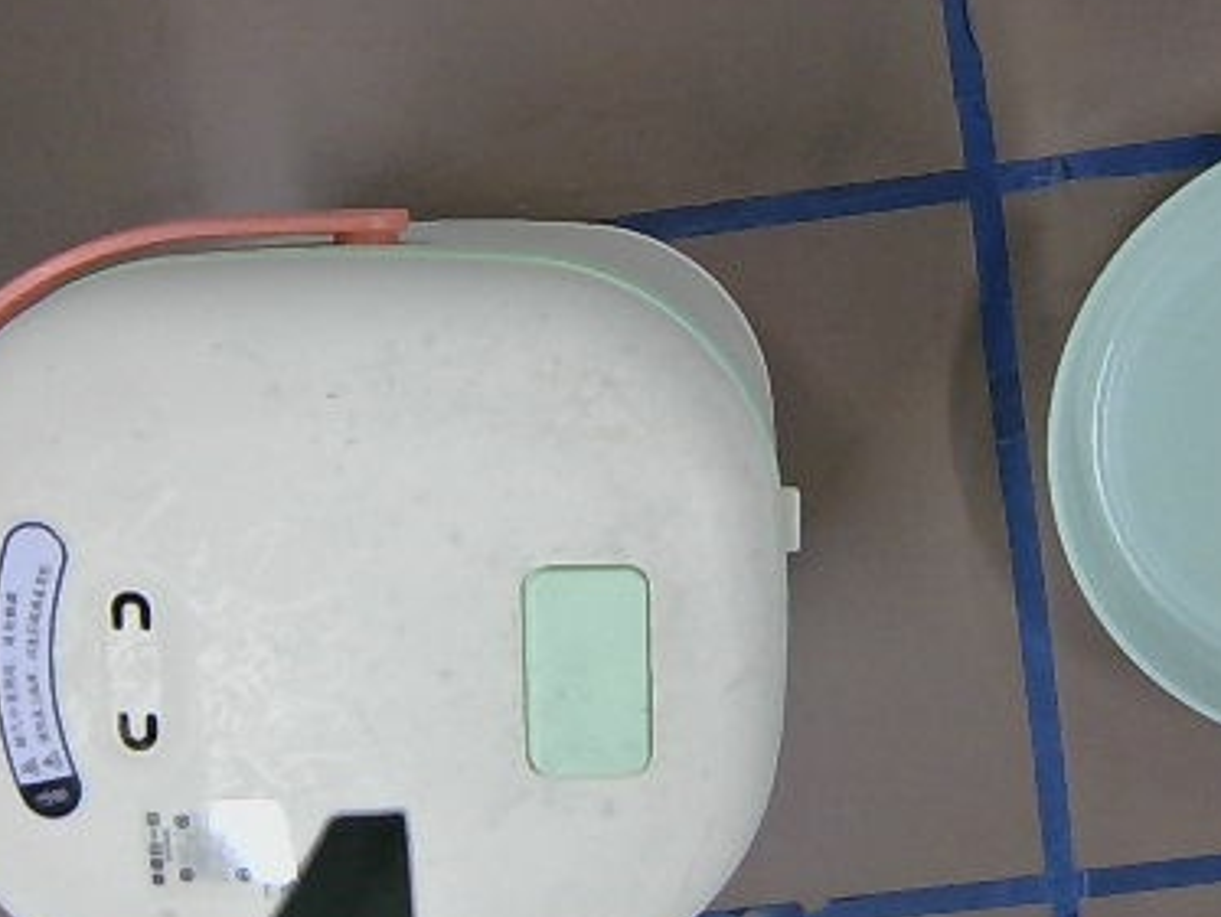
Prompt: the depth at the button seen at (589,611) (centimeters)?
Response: Roughly 30.7 centimeters.

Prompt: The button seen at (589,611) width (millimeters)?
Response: Roughly 25 millimeters.

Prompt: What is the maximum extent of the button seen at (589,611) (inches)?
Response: Roughly 1.7 inches.

